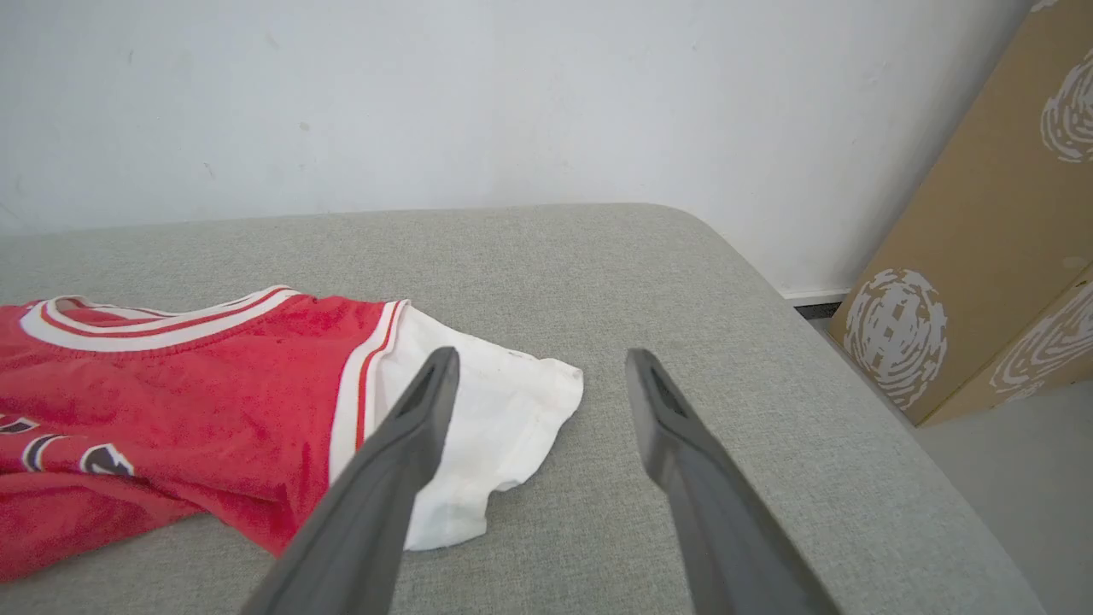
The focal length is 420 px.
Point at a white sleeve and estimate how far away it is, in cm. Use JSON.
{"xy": [517, 395], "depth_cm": 23.3}
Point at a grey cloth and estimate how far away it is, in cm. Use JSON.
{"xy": [575, 283], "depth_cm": 33.7}
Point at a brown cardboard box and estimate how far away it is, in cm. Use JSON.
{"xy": [966, 308], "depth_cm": 56.7}
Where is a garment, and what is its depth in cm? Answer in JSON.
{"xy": [188, 412], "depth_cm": 19.5}
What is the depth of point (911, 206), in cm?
63.1
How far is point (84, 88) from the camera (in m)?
0.42
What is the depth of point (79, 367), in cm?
19.9
